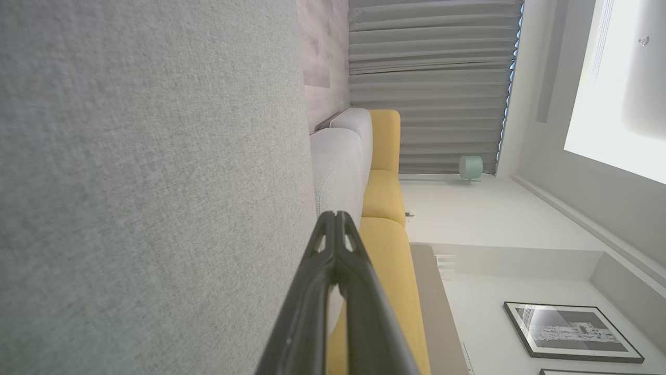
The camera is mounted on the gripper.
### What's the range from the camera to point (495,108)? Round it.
Close to 3.2 meters.

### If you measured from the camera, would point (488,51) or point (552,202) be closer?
Should be point (552,202).

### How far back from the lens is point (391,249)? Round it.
Maybe 1.4 meters.

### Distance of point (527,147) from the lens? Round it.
Its depth is about 3.2 meters.

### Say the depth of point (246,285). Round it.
Estimated at 0.2 meters.

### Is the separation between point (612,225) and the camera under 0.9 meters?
no

